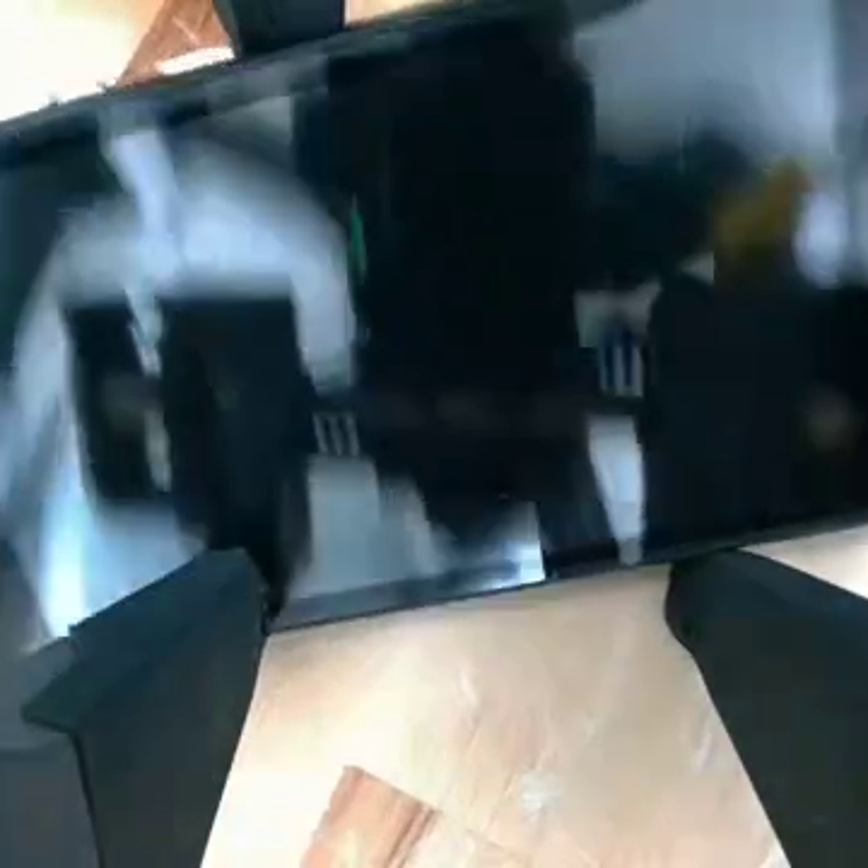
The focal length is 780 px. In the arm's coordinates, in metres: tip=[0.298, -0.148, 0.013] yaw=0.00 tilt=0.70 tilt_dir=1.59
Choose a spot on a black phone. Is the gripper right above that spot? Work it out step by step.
Black phone: at (406, 338)
Going straight down, the gripper lands at: (484, 577)
Gap right in the picture: about -0.010 m
Gap up in the picture: about 0.023 m
Picture right, in the arm's axes = (cos(yaw), sin(yaw)) = (cos(0.00), sin(0.00)) = (1.000, 0.000)
Picture up, in the arm's axes = (-sin(yaw), cos(yaw)) = (0.000, 1.000)
Move = gap right * picture right + gap up * picture up = -0.010 * (1.000, 0.000) + 0.023 * (0.000, 1.000) = (-0.010, 0.023) m
New position = tip + move = (0.298, -0.148) + (-0.010, 0.023) = (0.288, -0.125) m
Distance to move = sqrt((-0.010)^2 + 0.023^2) = 0.025 m
Lined up (within 0.02 m)? 0.025 >= 0.02, so no
